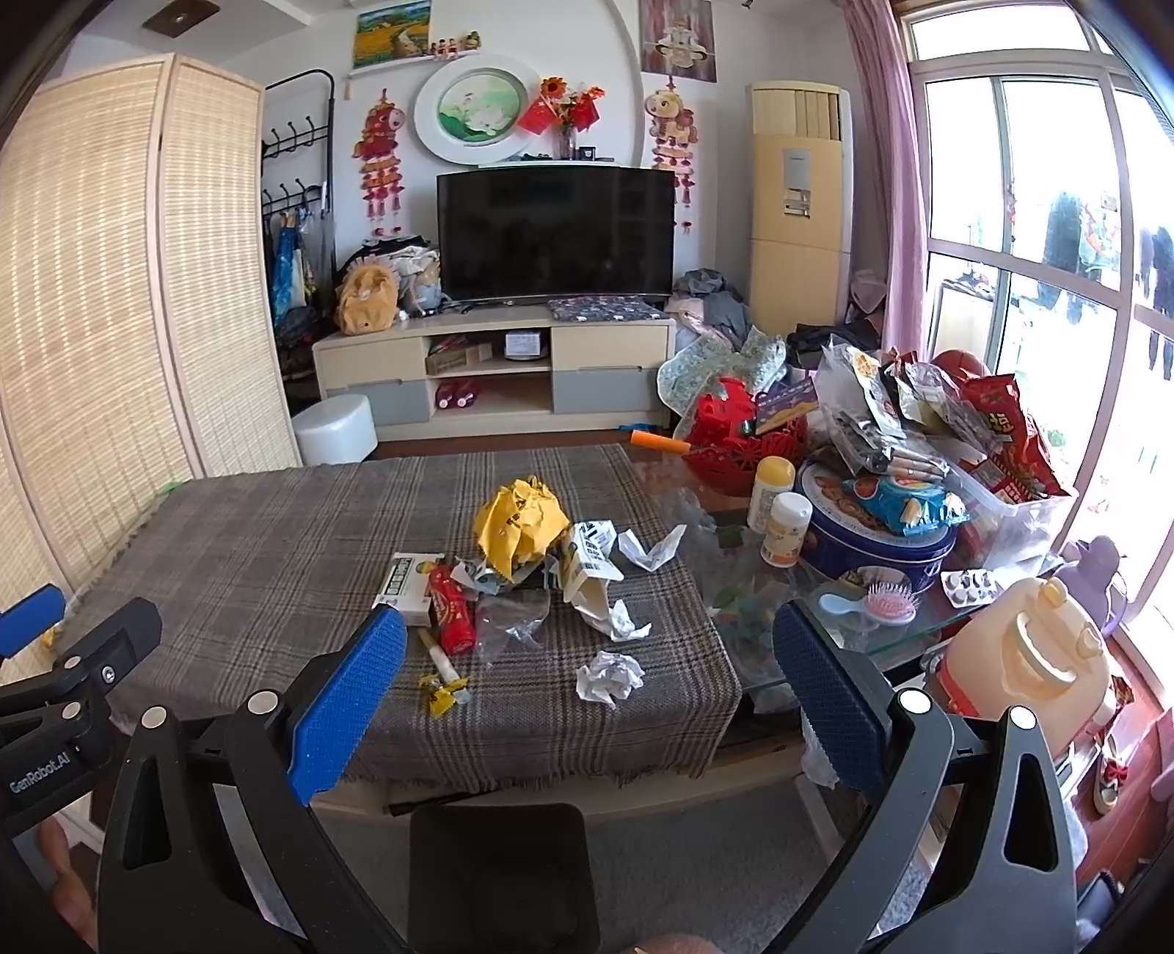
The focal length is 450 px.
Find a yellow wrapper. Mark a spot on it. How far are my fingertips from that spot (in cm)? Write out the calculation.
Where the fingertips would meet: pixel (589, 607), depth ~ 12.9 cm
Yellow wrapper: pixel (520, 522), depth ~ 43.5 cm
Forward = object depth - fingertip depth = 43.5 - 12.9 = 30.6 cm
Right of the fingertips ~ -6.5 cm
Down from the fingertips ~ 0.3 cm
Straight-line distance = sqrt(forward**2 + right**2 + down**2) = sqrt(30.6**2 + (-6.5)**2 + 0.3**2) = 31.3 cm
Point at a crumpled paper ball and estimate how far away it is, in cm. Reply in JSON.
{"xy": [607, 677], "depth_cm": 37.0}
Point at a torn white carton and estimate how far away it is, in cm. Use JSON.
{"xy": [591, 569], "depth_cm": 39.6}
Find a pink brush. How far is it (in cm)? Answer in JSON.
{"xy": [892, 604], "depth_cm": 42.0}
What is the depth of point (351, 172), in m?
1.612
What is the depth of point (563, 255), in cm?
187.4
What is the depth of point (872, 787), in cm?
5.4
